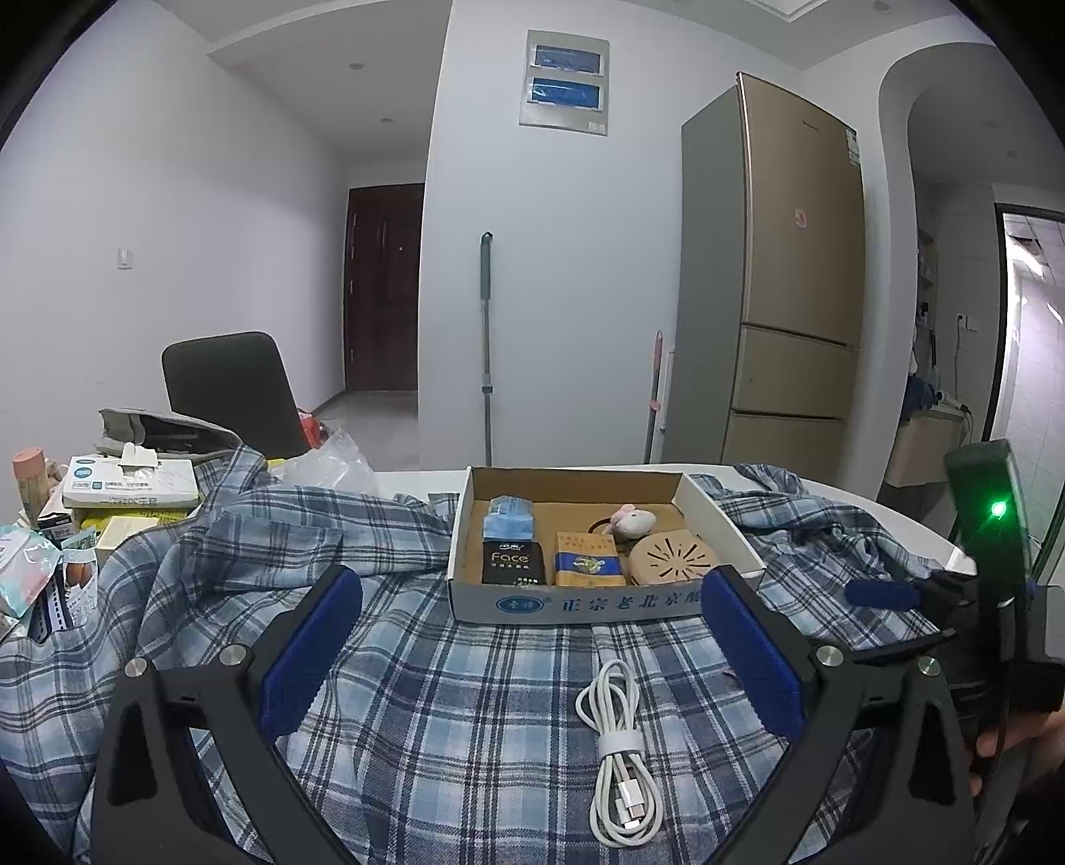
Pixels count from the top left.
**Question:** Work out how far the cardboard box at (567, 500) is from the blue soft tissue pack at (508, 521).
**Answer:** 12.3 centimeters

**Question:** Do you know how wide the blue soft tissue pack at (508, 521) is?
**Answer:** 3.9 centimeters

**Question:** Next: the plaid shirt at (441, 743) or the cardboard box at (567, 500), which is closer to the camera?
**Answer:** The plaid shirt

